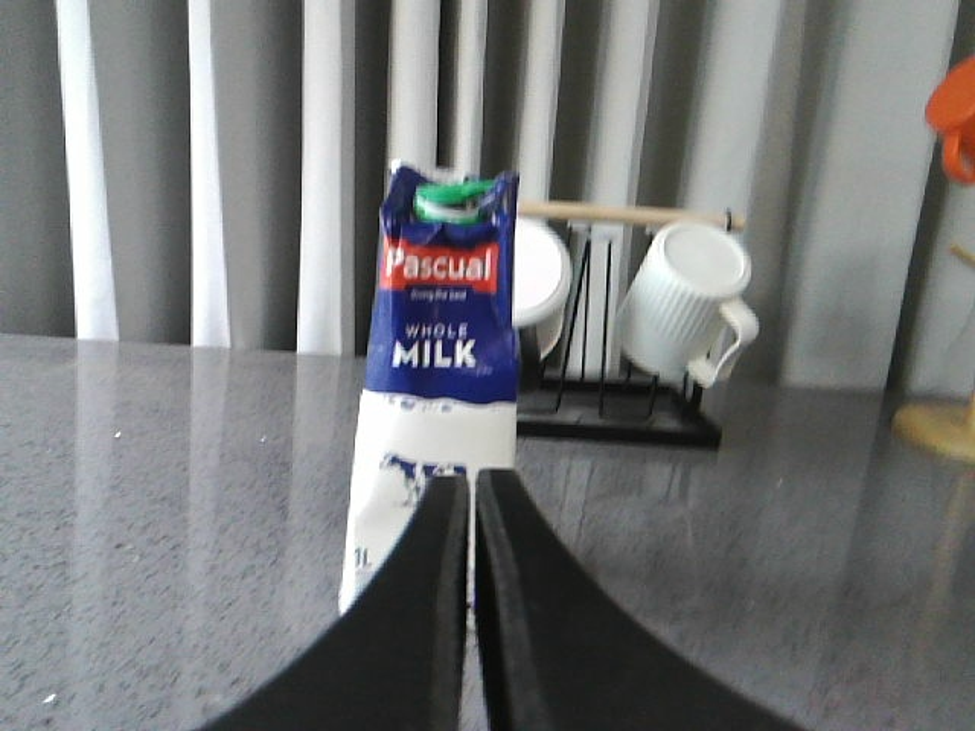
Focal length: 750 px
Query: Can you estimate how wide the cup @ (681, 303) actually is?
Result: 0.099 metres
